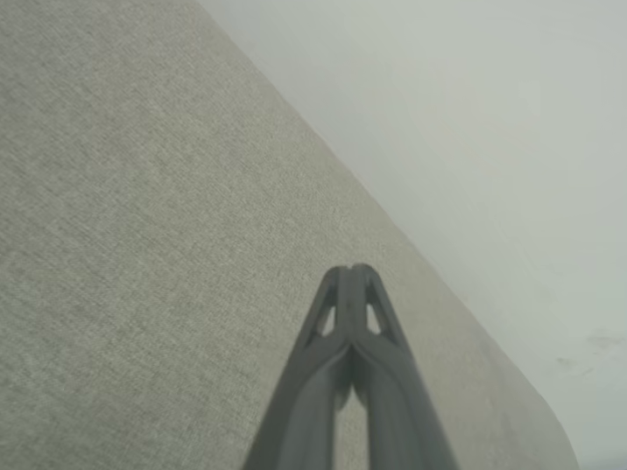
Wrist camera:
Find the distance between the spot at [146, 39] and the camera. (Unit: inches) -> Roughly 11.2 in
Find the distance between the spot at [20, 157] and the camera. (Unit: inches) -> Roughly 7.3 in
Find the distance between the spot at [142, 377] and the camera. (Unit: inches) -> Roughly 7.1 in
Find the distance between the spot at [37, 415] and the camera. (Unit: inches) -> Roughly 5.9 in
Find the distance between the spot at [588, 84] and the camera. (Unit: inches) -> Roughly 21.2 in
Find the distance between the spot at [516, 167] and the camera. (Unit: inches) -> Roughly 24.6 in
